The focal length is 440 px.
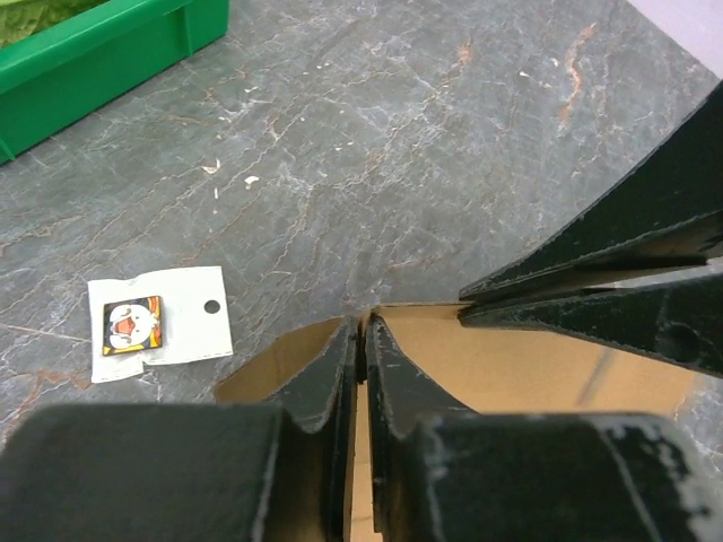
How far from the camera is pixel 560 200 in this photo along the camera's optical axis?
334 millimetres

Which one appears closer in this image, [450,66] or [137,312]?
[137,312]

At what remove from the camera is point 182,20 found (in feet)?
0.87

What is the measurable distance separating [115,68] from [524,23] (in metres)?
0.37

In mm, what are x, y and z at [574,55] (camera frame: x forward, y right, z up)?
(423, 198, 209)

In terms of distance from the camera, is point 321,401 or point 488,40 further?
point 488,40

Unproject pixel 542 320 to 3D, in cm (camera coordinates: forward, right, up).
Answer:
(11.8, 4.7, -1.3)

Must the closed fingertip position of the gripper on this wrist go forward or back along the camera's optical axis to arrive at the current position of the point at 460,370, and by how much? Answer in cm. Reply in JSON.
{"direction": "forward", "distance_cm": 3.3}

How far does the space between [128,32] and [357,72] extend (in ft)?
0.52

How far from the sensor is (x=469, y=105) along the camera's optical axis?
1.160 feet

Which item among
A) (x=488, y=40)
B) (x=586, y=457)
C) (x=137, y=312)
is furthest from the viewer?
(x=488, y=40)

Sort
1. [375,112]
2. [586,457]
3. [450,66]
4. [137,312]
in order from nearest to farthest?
[586,457], [137,312], [375,112], [450,66]

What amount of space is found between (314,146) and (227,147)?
0.06 m

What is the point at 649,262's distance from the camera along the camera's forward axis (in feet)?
0.30

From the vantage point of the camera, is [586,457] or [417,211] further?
[417,211]

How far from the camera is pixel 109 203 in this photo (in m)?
0.24

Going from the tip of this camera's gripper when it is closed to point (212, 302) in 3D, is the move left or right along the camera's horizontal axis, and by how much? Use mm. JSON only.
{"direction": "left", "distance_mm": 78}

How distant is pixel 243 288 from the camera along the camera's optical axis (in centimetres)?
24.3

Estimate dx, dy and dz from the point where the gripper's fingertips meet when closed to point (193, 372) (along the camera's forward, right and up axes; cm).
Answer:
(6.9, -8.4, -3.0)

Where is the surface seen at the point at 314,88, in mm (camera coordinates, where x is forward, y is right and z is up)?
(320, -39, 133)

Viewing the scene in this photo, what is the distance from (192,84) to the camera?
0.966 ft

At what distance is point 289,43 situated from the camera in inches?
13.14

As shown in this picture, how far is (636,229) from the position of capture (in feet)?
0.29

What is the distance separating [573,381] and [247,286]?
17.8cm

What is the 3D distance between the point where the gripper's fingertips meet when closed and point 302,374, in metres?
0.06

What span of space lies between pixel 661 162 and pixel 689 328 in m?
0.03

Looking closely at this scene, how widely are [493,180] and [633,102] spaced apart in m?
0.20
